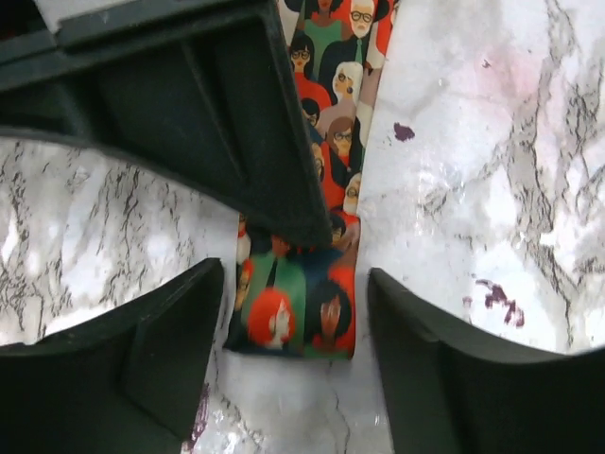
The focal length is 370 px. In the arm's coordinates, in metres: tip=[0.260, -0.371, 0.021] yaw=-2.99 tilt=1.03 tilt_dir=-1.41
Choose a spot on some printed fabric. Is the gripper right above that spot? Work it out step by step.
Printed fabric: pixel (295, 297)
Where the gripper would land: (289, 278)
Error right in the image ≈ 0.004 m
Error up in the image ≈ -0.007 m
Image right, in the arm's axes = (cos(yaw), sin(yaw)) = (cos(-2.99), sin(-2.99)) = (-0.989, -0.151)
Image up, in the arm's axes = (-sin(yaw), cos(yaw)) = (0.151, -0.989)
Move = error right * image right + error up * image up = 0.004 * (-0.989, -0.151) + (-0.007) * (0.151, -0.989) = (-0.005, 0.006) m
Target = tip + move = (0.260, -0.371) + (-0.005, 0.006) = (0.255, -0.365) m
Distance to move = sqrt((-0.005)^2 + 0.006^2) = 0.008 m
Lined up (within 0.02 m)? 0.008 < 0.02, so yes
